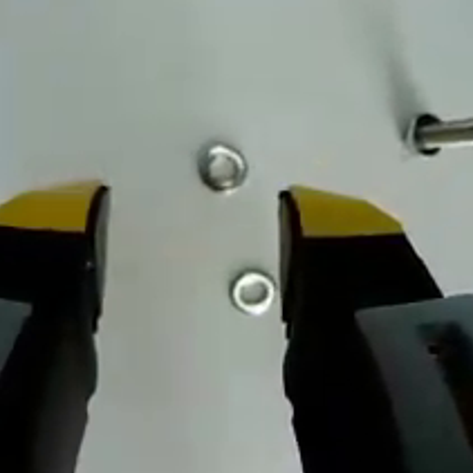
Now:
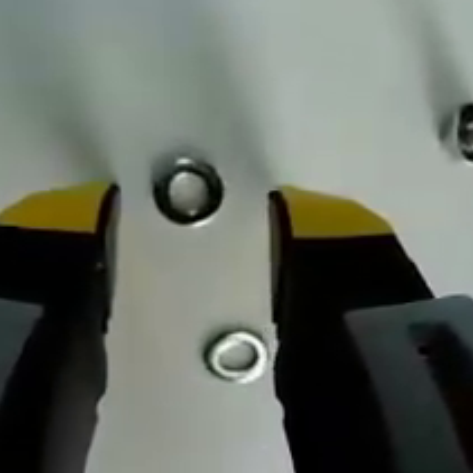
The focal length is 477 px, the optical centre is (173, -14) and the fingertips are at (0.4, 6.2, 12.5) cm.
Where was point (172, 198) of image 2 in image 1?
[211, 172]
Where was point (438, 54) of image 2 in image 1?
[400, 80]
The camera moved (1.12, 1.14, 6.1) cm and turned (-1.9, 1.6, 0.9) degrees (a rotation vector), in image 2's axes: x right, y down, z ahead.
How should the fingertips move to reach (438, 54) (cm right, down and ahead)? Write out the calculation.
Same point in image 1: (400, 80)
Lens distortion: significant, but it mostly cancels in the depth
With the camera's turn undone = (400, 80) rotated by (1.9, -1.6, -0.9) degrees = (384, 59)
Parallax in x = 384 − 438 = -54 px
Pixels from centre = 384 − 173 = 211 px
Depth = (focal length × move right − pixels from centre × move ahead) ÷ parallax = (477 × 1.12 − 211 × 6.1) ÷ (-54) = (534.24 − 1287.1) ÷ (-54) = -752.86 ÷ (-54) = 13.9 cm
Right of the camera ≈ 8.7 cm
Down from the camera ≈ 2.3 cm
From the fingertips = (right, down, depth) − fingertips = (8.7, 2.3, 13.9) − (0.4, 6.2, 12.5) = (8.3, -3.9, 1.4) cm
Would closing now pinch that exact spot? no
